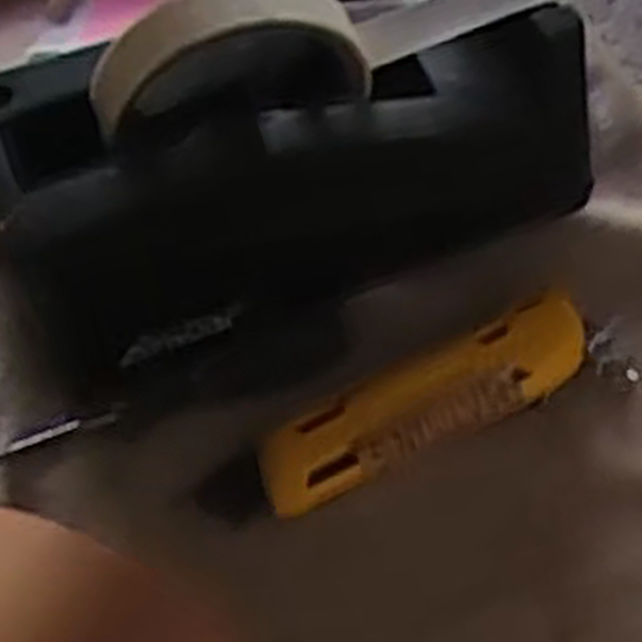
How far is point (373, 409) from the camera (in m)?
0.420
